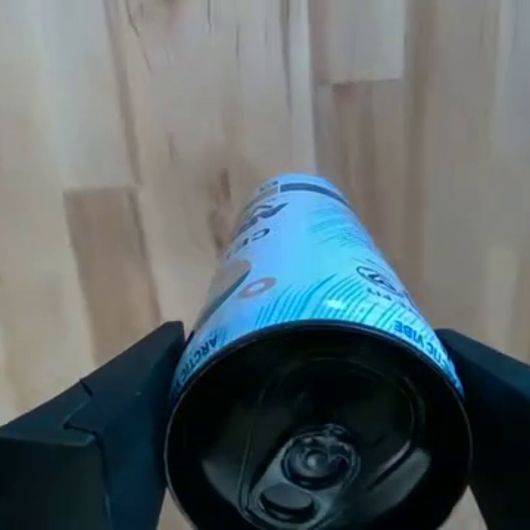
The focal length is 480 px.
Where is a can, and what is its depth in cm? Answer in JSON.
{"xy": [317, 435], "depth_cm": 8.6}
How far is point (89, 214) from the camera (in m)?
0.253
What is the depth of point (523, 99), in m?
0.230
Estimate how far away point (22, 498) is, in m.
0.043
